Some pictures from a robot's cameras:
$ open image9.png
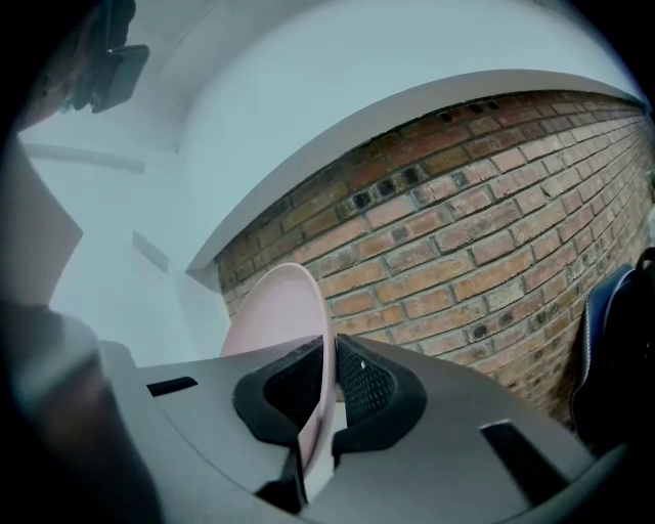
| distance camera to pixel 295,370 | 7 centimeters. |
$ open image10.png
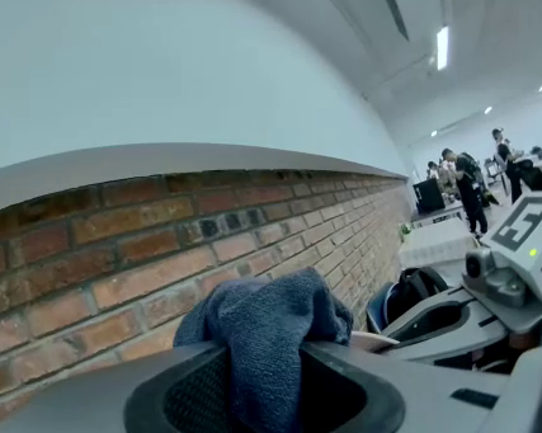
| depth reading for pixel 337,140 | 73 centimeters. |
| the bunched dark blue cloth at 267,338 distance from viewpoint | 8 centimeters. |
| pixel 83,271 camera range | 22 centimeters. |
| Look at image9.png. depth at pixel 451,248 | 29 centimeters. |
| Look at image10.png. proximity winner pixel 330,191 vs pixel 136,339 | Pixel 136,339. |
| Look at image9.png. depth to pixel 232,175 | 35 centimeters. |
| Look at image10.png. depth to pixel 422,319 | 13 centimeters. |
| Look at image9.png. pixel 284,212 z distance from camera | 47 centimeters. |
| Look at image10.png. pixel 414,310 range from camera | 16 centimeters. |
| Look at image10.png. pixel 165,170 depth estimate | 31 centimeters. |
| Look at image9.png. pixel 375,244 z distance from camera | 36 centimeters. |
